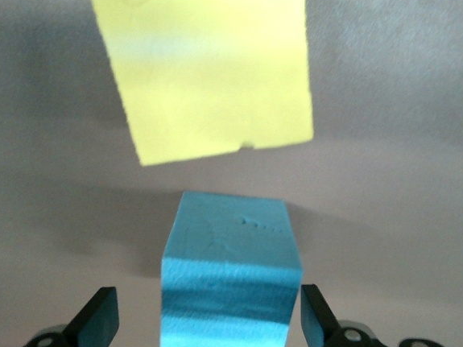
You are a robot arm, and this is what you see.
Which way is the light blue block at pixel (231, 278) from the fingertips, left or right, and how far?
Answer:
My estimate is 11 mm right.
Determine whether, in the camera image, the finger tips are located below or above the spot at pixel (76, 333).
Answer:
In the camera image, the finger tips are above the spot at pixel (76, 333).
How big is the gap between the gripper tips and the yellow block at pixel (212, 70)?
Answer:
roughly 111 mm
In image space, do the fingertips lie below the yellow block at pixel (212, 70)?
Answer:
Yes.
